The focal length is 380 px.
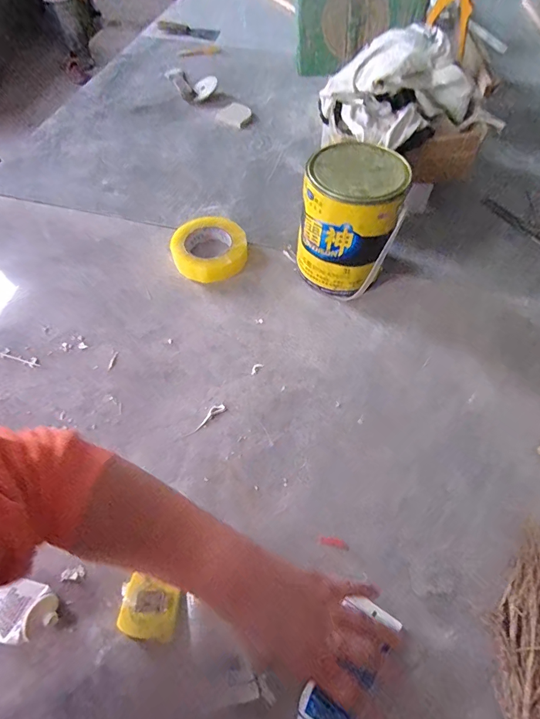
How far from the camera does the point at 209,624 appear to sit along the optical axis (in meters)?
0.390

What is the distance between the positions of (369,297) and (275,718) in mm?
531

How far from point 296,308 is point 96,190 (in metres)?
0.507

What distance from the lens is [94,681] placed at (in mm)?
377

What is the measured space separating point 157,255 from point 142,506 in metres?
0.479

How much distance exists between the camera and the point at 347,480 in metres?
0.473

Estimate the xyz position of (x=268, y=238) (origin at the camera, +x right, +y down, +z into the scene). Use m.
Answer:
(-0.003, -0.220, 0.696)

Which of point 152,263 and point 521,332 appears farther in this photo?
point 152,263

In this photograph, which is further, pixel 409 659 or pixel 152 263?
pixel 152 263

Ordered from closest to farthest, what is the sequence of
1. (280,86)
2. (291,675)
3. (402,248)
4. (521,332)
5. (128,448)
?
(291,675) < (128,448) < (521,332) < (402,248) < (280,86)

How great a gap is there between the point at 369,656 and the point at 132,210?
0.772m

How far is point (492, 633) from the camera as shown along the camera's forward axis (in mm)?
383

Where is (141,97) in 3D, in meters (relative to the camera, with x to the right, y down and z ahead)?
(-0.314, -0.639, 0.935)

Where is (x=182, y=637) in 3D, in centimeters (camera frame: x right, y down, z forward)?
(-8.7, 27.9, 38.4)

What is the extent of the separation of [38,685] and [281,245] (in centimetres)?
65.9

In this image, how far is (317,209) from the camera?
1.686ft

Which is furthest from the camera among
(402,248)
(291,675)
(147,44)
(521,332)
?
(147,44)

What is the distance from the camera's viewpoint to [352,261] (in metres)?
0.558

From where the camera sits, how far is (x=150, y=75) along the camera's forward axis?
1005 mm

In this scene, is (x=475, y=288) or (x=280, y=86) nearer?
(x=475, y=288)

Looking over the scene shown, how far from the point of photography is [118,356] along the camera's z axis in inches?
22.42

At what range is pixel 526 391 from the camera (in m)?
0.524

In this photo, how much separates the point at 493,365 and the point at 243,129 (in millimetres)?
718
